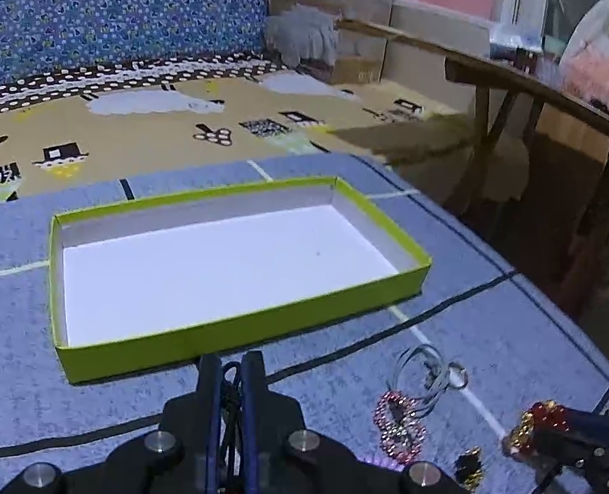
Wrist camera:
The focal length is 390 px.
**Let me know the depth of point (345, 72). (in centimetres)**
~130.2 cm.

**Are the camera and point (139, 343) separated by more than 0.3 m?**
No.

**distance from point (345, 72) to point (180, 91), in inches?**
~23.9 in.

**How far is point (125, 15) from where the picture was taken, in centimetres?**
~107.6 cm.

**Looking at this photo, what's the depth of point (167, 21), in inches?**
~46.8 in.

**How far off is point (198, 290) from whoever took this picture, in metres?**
~0.279 m.

